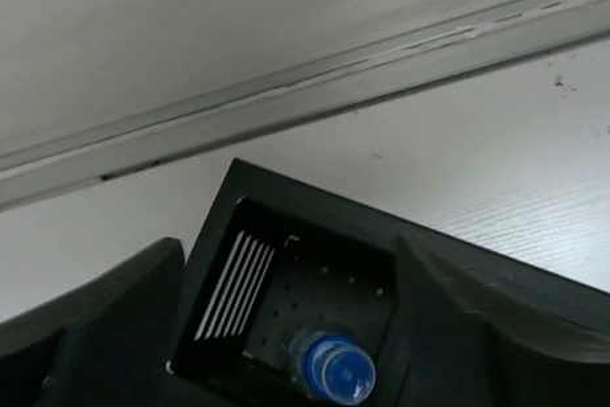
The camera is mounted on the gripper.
What forward distance along the gripper's pointing direction separates the fingertips from the black organiser box located at x=280, y=206? Tell me briefly. The black organiser box located at x=280, y=206: 4.8 centimeters.
What is the lateral distance, with direction, from the gripper tips to the black organiser box located at x=280, y=206? Tell me briefly. Estimate: 0.6 centimeters to the left.
Is the tool tip left of the blue marker located at x=334, y=368? True or false? true
